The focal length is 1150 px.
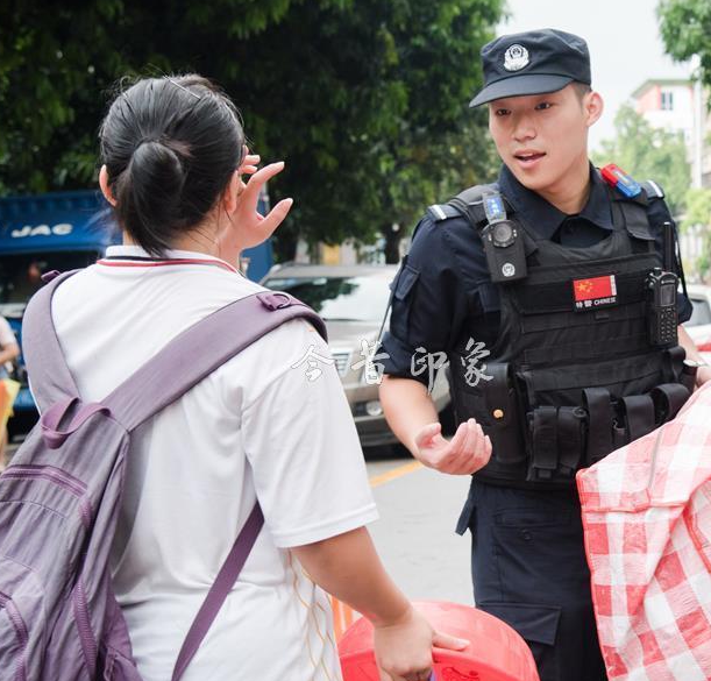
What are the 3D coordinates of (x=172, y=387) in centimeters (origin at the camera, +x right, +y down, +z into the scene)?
(-26, 7, 163)

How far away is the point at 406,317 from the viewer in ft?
8.30

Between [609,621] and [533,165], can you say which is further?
[533,165]

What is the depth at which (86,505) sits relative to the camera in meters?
1.59

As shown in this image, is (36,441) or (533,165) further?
(533,165)

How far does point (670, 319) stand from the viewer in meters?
2.54

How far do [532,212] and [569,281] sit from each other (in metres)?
0.20

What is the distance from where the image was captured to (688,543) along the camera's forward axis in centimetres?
211

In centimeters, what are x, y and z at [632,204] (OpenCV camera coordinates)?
(64, -32, 266)

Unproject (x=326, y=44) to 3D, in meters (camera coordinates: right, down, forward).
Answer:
(-0.38, -3.93, 15.44)

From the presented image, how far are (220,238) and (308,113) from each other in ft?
45.7

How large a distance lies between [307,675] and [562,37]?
157cm

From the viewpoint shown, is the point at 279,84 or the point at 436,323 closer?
the point at 436,323

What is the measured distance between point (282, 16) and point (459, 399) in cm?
1114

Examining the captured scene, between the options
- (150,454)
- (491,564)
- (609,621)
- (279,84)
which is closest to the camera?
(150,454)

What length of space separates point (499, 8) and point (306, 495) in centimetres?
1815

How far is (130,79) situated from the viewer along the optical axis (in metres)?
2.09

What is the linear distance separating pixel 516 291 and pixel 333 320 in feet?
28.3

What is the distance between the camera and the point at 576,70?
258 centimetres

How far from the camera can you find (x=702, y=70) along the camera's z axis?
19037 millimetres

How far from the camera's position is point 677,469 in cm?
216

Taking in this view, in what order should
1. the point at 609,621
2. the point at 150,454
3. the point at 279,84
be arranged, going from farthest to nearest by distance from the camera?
the point at 279,84, the point at 609,621, the point at 150,454

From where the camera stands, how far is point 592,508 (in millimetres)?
2194
